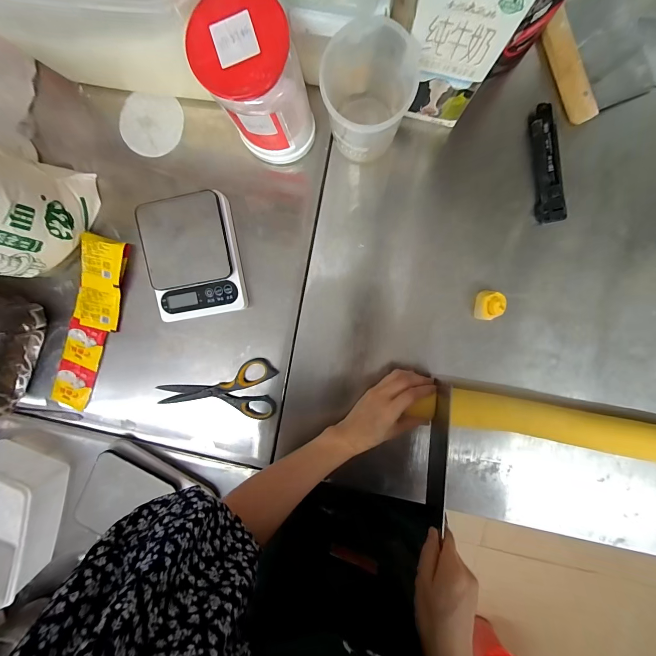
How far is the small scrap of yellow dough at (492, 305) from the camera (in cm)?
44.8
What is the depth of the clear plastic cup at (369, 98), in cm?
37.5
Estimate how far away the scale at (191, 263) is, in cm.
45.6
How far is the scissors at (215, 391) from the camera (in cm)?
48.3
